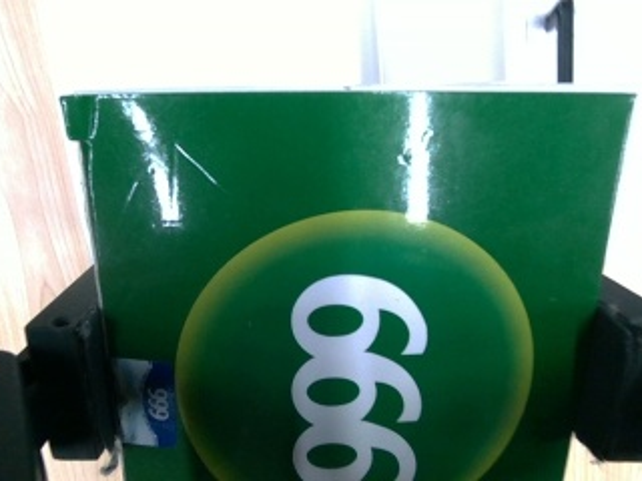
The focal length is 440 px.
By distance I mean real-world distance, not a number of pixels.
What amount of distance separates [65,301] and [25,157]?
242 millimetres

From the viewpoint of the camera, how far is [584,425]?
0.255 feet

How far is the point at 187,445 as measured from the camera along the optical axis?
0.249 feet

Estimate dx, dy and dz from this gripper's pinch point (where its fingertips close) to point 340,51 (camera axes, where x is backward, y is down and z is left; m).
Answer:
(-0.173, -0.130, -0.010)

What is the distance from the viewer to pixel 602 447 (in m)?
0.074

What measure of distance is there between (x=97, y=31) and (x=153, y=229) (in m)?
0.253

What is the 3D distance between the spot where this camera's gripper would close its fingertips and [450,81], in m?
0.240

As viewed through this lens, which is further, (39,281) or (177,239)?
(39,281)

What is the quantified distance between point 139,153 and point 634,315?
8.0 cm

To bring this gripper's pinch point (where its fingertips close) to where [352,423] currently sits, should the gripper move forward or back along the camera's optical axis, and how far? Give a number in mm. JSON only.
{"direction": "back", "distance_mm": 38}

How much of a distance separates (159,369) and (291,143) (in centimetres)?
4.4

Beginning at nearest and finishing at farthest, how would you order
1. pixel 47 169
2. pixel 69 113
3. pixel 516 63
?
pixel 69 113, pixel 47 169, pixel 516 63

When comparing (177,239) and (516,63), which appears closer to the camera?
(177,239)

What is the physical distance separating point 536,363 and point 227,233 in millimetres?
55

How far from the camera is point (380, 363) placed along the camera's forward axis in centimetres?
7.2

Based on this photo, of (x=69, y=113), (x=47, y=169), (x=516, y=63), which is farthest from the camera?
(x=516, y=63)

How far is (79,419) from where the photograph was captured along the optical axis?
0.225 feet

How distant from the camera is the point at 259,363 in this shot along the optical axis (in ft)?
0.233

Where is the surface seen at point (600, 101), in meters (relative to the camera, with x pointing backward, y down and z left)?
(-0.063, -0.020, -0.039)

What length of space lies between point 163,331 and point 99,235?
0.061ft

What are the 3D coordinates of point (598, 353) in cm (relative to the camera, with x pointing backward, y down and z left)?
(-7.4, 1.9, -4.6)

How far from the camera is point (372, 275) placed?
0.068m

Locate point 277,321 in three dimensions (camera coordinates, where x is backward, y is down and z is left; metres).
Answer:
(-0.069, 0.013, 0.007)

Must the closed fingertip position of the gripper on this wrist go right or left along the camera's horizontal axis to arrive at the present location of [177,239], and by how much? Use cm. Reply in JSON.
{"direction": "left", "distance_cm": 2.4}

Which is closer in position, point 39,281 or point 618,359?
point 618,359

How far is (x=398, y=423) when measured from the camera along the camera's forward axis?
0.246ft

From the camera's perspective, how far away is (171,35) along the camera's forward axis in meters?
0.264
